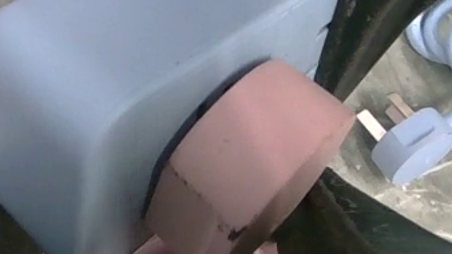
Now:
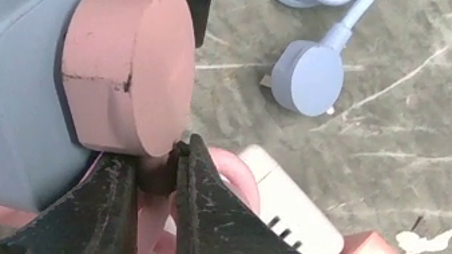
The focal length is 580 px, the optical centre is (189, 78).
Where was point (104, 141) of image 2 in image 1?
moved
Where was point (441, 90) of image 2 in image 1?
out of view
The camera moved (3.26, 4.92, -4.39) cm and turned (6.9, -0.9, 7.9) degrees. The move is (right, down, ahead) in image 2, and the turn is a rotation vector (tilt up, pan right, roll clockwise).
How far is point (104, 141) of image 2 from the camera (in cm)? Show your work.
Same point in image 1: it moved, so can't triangulate
Depth by eye ≈ 11.8 cm
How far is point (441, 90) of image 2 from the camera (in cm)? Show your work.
Same point in image 1: out of view, so can't triangulate
Depth by eye ≈ 32.3 cm
